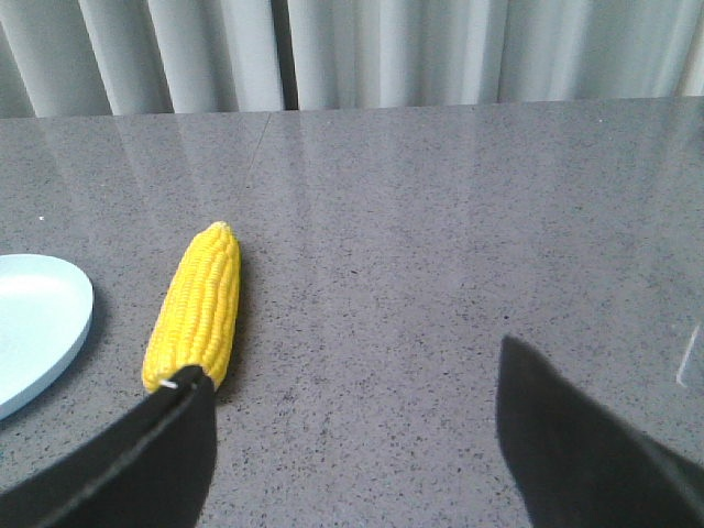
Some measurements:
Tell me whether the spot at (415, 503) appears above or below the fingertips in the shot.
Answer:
below
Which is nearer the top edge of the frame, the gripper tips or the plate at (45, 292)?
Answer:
the plate at (45, 292)
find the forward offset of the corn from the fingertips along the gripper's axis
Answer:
201 millimeters
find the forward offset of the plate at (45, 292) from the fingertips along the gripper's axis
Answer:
296 millimeters
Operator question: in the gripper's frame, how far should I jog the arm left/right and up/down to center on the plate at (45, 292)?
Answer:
246 millimeters left, 112 millimeters down
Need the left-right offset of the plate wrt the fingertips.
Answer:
246 millimeters left
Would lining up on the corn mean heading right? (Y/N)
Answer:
N
